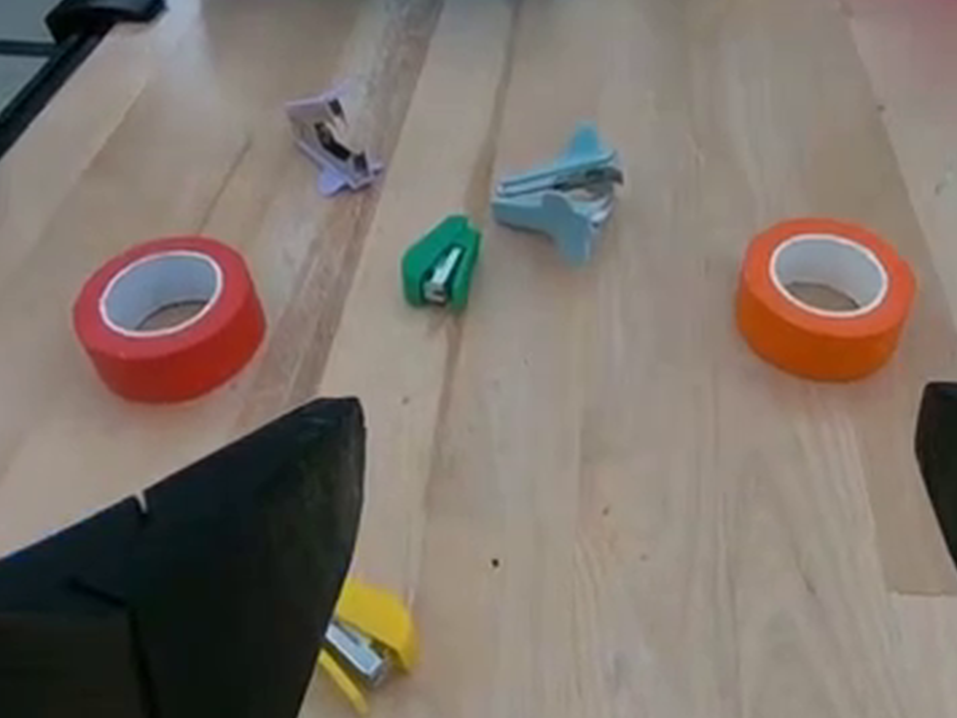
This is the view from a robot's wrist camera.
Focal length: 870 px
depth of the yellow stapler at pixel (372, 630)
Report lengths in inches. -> 9.1 inches.
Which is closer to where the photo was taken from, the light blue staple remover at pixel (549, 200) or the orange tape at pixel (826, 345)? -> Going with the orange tape.
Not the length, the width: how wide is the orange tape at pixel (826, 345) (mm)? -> That'd be about 58 millimeters.
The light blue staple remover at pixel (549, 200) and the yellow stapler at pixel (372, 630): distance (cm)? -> Roughly 17.7 centimeters.
